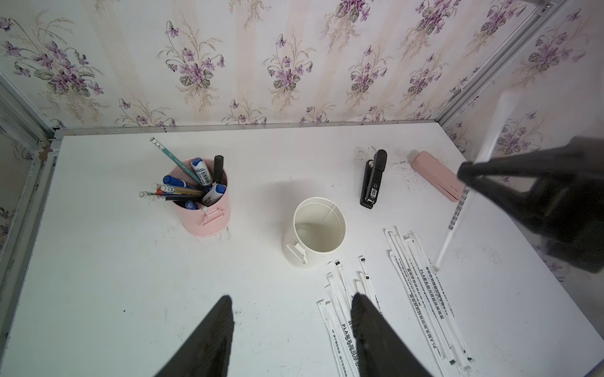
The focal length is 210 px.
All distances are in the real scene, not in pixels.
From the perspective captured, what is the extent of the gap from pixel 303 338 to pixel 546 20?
961 mm

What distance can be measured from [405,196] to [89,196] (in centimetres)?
71.2

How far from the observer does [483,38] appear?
0.611 metres

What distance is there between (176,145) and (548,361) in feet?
3.025

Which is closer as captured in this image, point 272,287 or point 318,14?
point 272,287

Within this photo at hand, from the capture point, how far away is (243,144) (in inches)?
21.35

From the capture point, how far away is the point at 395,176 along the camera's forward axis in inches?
24.19

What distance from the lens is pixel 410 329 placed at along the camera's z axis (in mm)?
413

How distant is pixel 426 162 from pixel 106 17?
2.565 ft

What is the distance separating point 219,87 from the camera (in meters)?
0.502

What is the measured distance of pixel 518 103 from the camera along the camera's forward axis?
648 mm

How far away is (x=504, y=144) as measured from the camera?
69.3cm

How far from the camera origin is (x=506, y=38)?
2.077 ft

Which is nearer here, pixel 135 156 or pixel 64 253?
pixel 64 253

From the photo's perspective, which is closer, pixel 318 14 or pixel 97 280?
pixel 97 280

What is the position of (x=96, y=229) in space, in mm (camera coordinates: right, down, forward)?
(-355, 73, 372)

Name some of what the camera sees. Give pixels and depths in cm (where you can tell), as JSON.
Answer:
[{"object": "pink pen cup", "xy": [209, 219], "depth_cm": 34.7}, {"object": "black stapler", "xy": [374, 180], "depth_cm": 52.6}, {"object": "white storage container", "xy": [318, 228]}, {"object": "pink case", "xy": [436, 177], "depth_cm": 61.2}]

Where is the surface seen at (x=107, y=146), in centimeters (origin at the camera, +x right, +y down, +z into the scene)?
(-40.7, -7.9, 45.3)
